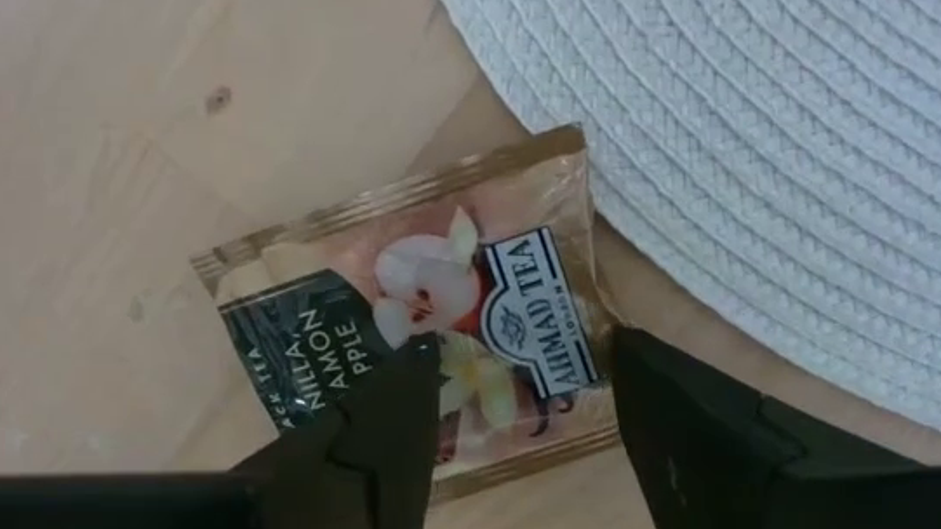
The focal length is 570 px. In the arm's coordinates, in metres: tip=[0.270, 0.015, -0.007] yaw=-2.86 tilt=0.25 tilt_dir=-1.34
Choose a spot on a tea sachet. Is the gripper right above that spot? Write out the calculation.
Tea sachet: at (428, 328)
Going straight down, the gripper lands at: (521, 343)
Offset right in the image ≈ -0.018 m
Offset up in the image ≈ 0.004 m
Image right, in the arm's axes = (cos(yaw), sin(yaw)) = (cos(-2.86), sin(-2.86)) = (-0.961, -0.278)
Image up, in the arm's axes = (-sin(yaw), cos(yaw)) = (0.278, -0.961)
Move = offset right × image right + offset up × image up = -0.018 × (-0.961, -0.278) + 0.004 × (0.278, -0.961) = (0.018, 0.001) m
Goal = tip + move = (0.270, 0.015) + (0.018, 0.001) = (0.288, 0.016) m
Length of the move = √(0.018² + 0.001²) = 0.018 m
Lined up (within 0.02 m)? 0.018 < 0.02, so yes
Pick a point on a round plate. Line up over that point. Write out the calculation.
Round plate: at (778, 134)
Going straight down, the gripper lands at: (521, 343)
Offset right in the image ≈ 0.049 m
Offset up in the image ≈ 0.039 m
Image right, in the arm's axes = (cos(yaw), sin(yaw)) = (cos(-2.86), sin(-2.86)) = (-0.961, -0.278)
Image up, in the arm's axes = (-sin(yaw), cos(yaw)) = (0.278, -0.961)
Move = offset right × image right + offset up × image up = 0.049 × (-0.961, -0.278) + 0.039 × (0.278, -0.961) = (-0.036, -0.051) m
Goal = tip + move = (0.270, 0.015) + (-0.036, -0.051) = (0.234, -0.036) m
Length of the move = √((-0.036)² + (-0.051)²) = 0.062 m
Lined up already (within 0.02 m)? 0.062 ≥ 0.02, so no
